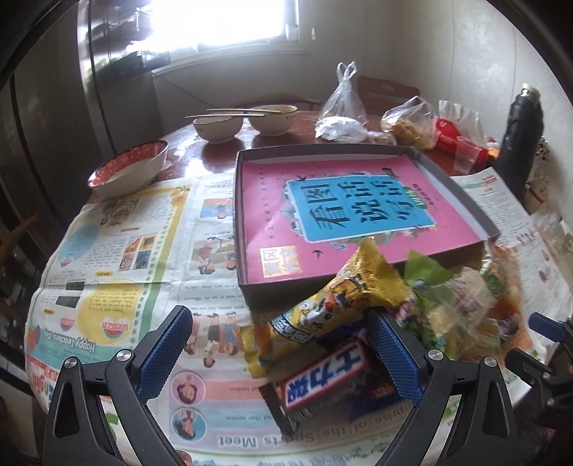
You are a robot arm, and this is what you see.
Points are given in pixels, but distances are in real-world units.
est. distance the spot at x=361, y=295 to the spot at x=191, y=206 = 24.3 centimetres
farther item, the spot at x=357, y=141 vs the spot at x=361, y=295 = the spot at x=357, y=141
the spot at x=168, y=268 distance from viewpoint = 20.2 centimetres
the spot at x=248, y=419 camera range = 11.3 centimetres
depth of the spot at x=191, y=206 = 27.1 centimetres
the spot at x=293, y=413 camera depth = 10.3 centimetres
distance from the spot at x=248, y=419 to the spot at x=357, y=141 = 44.5 centimetres
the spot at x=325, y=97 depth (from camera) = 111.5 centimetres
